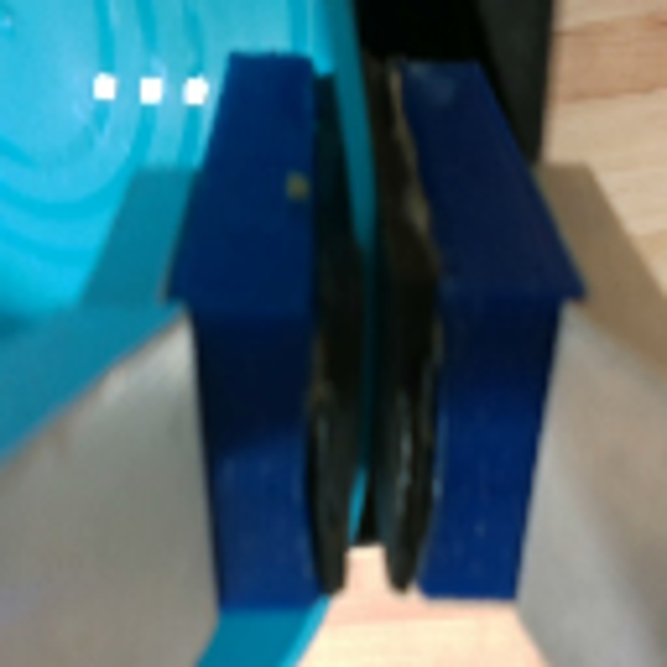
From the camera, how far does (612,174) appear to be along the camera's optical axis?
1.274 ft

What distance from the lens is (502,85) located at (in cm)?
27.5

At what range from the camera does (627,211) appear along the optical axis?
39.7 centimetres

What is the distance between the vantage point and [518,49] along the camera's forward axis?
0.261 m

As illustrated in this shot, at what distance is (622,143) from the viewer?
38.1cm

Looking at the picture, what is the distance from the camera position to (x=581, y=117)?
376 mm

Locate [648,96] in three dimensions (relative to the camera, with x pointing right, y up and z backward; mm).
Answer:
(179, 101, -370)

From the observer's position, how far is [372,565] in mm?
475

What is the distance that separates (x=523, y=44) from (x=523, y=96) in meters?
0.017

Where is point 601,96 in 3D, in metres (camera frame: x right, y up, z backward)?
(0.153, 0.101, -0.371)

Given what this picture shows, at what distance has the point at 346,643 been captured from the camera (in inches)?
17.99
